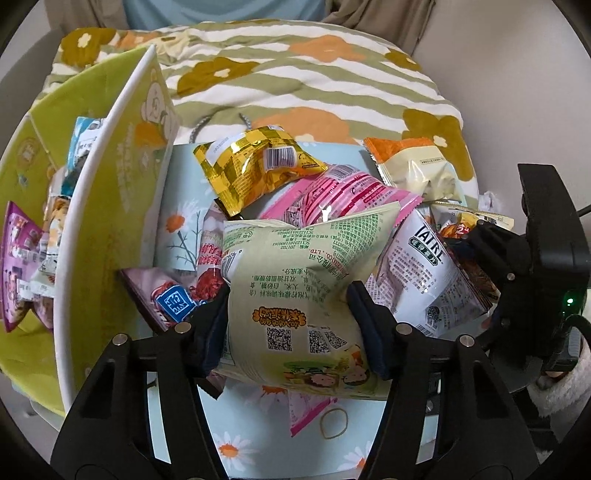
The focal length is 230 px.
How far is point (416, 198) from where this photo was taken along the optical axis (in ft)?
0.554

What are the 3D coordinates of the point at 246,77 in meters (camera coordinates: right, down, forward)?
(-0.127, -0.409, 0.515)

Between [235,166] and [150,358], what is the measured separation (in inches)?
6.27

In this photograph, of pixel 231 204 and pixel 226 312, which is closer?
pixel 226 312

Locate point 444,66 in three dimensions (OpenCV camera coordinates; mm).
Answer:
(733, -785, 707)

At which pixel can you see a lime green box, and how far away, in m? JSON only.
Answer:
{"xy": [110, 206], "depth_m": 0.115}

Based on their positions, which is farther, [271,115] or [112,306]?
[271,115]

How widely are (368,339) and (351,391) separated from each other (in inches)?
1.08

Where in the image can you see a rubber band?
[334, 422]

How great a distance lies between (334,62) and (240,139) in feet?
2.197

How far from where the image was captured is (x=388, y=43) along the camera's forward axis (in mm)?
787

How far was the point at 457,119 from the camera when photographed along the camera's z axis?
0.551m

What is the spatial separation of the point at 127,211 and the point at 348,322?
16.8cm

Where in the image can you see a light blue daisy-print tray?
(258,435)

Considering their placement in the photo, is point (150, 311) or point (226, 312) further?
point (150, 311)

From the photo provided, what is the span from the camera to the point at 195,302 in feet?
0.402

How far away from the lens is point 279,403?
16.0 cm

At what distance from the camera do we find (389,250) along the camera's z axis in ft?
0.548

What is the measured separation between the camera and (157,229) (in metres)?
0.205

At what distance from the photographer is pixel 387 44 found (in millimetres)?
759

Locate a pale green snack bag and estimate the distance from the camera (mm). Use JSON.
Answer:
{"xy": [295, 280], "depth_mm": 87}

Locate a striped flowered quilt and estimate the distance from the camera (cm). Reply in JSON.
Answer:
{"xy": [314, 85], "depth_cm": 57.3}

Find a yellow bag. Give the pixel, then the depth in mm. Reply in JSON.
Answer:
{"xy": [255, 166], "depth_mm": 193}
